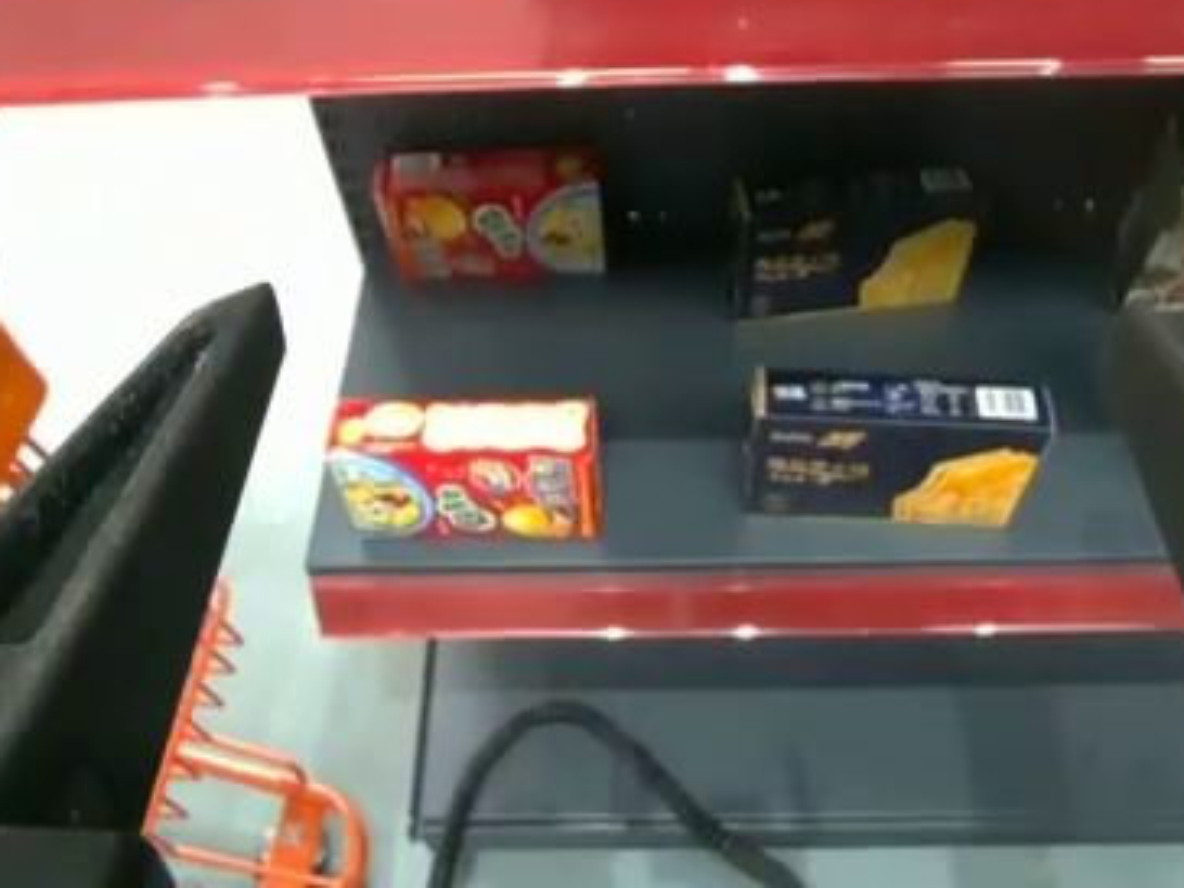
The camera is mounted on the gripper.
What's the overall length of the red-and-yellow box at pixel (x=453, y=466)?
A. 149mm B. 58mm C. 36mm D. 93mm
A
